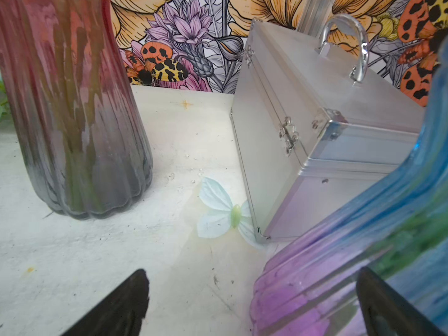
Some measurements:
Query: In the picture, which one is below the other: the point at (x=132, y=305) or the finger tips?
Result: the point at (x=132, y=305)
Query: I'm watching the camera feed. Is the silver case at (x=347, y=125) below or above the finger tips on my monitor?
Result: above
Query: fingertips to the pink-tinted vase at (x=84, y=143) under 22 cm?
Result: yep
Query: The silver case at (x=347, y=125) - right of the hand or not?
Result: yep
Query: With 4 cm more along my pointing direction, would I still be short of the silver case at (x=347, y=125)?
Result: yep
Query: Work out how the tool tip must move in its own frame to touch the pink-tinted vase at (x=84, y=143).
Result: 13.0 cm to the left; 2.6 cm up; 8.4 cm forward
